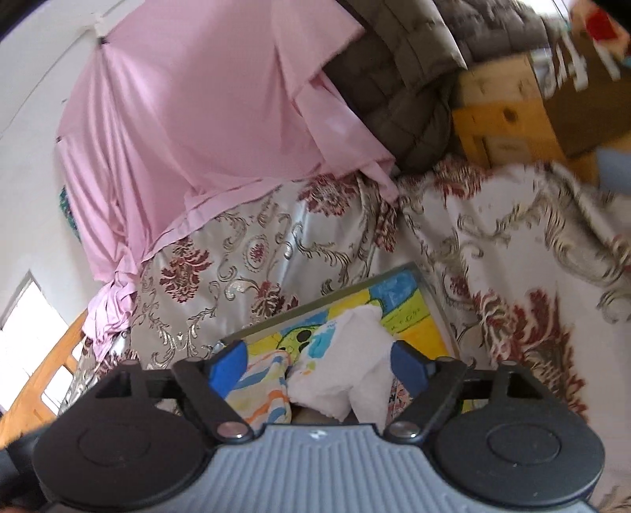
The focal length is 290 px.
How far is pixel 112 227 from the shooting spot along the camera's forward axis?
35.62 inches

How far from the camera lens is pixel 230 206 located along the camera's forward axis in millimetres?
663

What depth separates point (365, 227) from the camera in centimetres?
51.3

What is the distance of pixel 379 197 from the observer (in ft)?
1.861

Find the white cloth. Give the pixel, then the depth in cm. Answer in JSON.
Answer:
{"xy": [347, 374], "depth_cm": 24.1}

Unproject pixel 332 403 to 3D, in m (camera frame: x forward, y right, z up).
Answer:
(0.229, 0.011, -0.109)

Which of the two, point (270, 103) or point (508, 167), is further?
point (270, 103)

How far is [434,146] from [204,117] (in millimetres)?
709

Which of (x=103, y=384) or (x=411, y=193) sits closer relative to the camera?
(x=103, y=384)

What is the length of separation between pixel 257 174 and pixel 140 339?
582 mm

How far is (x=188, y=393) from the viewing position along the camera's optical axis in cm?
6.9

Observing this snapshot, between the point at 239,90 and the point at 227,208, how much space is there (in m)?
0.455

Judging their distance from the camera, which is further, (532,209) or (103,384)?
(532,209)

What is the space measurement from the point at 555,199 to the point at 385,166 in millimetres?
404

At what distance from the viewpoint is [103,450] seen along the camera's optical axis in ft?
0.129

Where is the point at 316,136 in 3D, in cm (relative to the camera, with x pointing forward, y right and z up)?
(61.3, -0.6, 31.1)

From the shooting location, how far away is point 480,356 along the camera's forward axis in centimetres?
25.0

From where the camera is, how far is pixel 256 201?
0.653m
